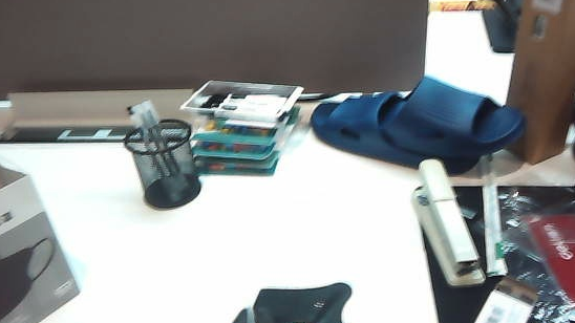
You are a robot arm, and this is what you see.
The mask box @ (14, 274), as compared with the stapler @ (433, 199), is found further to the left in the image.
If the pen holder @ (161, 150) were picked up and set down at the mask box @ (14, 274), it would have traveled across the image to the left.
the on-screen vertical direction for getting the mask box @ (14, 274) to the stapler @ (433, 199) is up
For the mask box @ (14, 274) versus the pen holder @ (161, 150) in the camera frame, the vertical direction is down.
